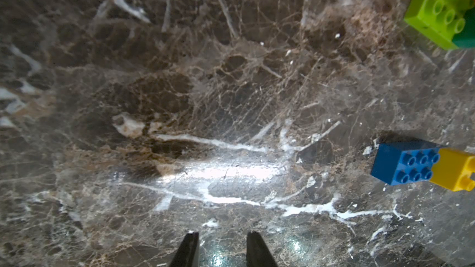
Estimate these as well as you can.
<question>Sideways bump of the blue brick at (404, 162) with the gripper: leading edge is left or right, camera view?</question>
<answer>right</answer>
<question>Nudging the blue brick at (404, 162) so it sits further from the image's vertical centre line means moving it which way, left or right?</question>
<answer>right</answer>
<question>If something struck the lime brick at (426, 8) on its right as seen in the photo, would the lime brick at (426, 8) move toward the edge or the middle of the frame?</question>
<answer>the middle</answer>
<question>Turn this photo upside down. Is the lime brick at (426, 8) then to the left or right of the gripper?</question>
<answer>left</answer>
